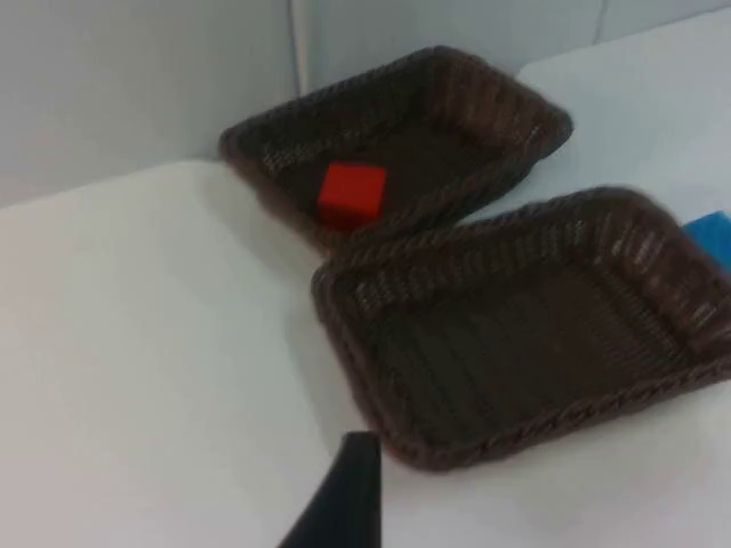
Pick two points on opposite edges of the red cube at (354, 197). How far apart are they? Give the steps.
Actual span ≈ 5.1 cm
Endpoints: (320, 192), (380, 202)
Span in pixels = √((380 - 320)² + (202 - 192)²) = 61 px
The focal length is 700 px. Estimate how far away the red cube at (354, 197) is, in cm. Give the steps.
Distance from the camera = focal length · actual span / span in pixels = 700 · 5.1 / 61 = 58.5 cm
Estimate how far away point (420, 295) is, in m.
0.557
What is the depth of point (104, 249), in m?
0.625
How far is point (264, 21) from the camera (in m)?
0.655
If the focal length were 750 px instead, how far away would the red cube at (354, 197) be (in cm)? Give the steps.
Distance from the camera = focal length · actual span / span in pixels = 750 · 5.1 / 61 = 62.7 cm
